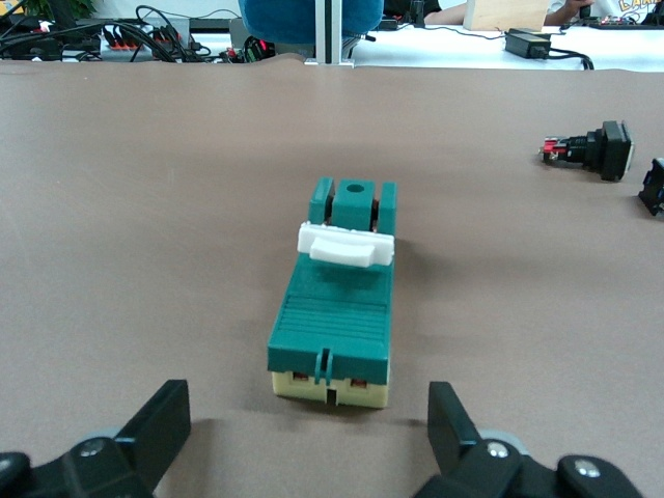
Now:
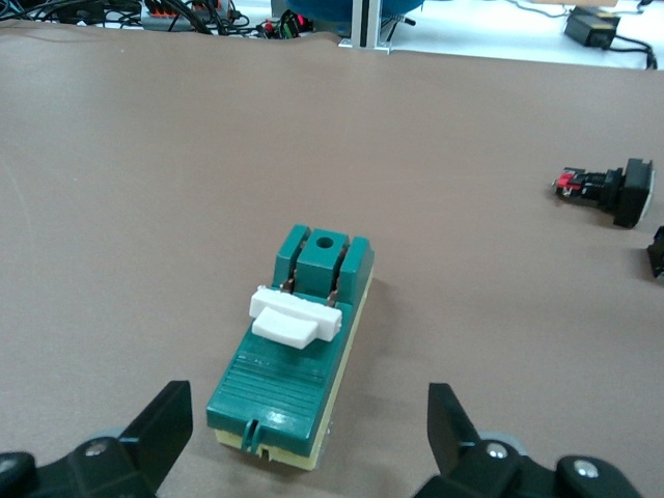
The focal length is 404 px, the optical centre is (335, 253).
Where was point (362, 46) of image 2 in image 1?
[327, 63]
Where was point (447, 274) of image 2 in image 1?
[465, 229]
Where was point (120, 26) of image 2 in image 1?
[79, 60]
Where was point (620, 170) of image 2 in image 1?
[599, 131]
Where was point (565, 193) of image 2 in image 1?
[553, 157]
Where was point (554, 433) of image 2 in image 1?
[612, 346]
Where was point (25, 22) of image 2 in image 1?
out of view
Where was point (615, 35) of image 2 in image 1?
[550, 48]
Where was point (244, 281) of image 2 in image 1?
[264, 252]
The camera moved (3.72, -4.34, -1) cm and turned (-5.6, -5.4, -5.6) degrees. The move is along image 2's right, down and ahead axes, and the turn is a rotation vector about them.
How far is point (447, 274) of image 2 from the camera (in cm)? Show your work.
Match in image 1: (465, 229)
Lens distortion: small
Without the rotation = (465, 229) rotated by (5.6, 5.4, 5.6) degrees = (514, 203)
Shift in y = 203 - 274 = -71 px
Pixels from centre = 203 - 253 = -50 px
Depth = (focal length × move down - pixels from centre × move ahead) / shift = (404 × (-4.34) - (-50) × (-1)) / (-71) = (-1753.36 - 50) / (-71) = -1803.36 / (-71) = 25.4 cm
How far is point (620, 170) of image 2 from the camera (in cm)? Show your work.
Match in image 1: (599, 131)
Lens distortion: small
Without the rotation = (599, 131) rotated by (5.6, 5.4, 5.6) degrees = (682, 107)
Shift in y = 107 - 170 = -63 px
Pixels from centre = 107 - 253 = -146 px
Depth = (focal length × move down - pixels from centre × move ahead) / shift = (404 × (-4.34) - (-146) × (-1)) / (-63) = (-1753.36 - 146) / (-63) = -1899.36 / (-63) = 30.1 cm
